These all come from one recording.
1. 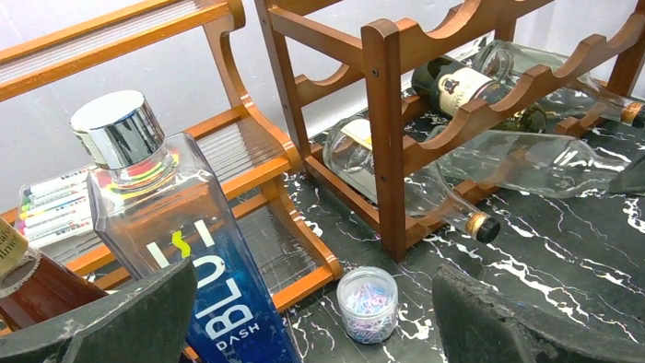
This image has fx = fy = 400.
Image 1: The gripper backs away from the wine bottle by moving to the right.
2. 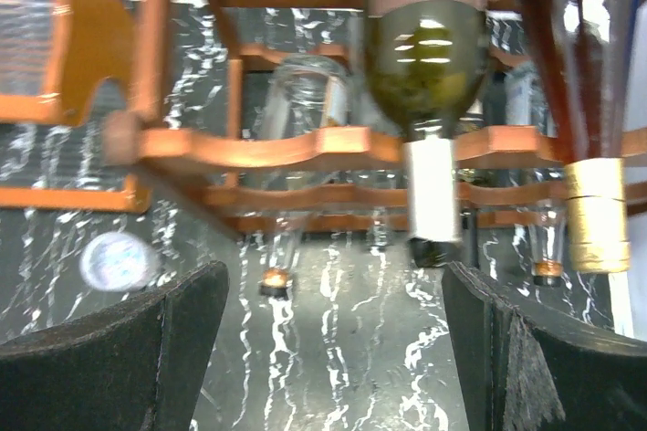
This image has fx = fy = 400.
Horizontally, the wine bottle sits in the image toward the right.
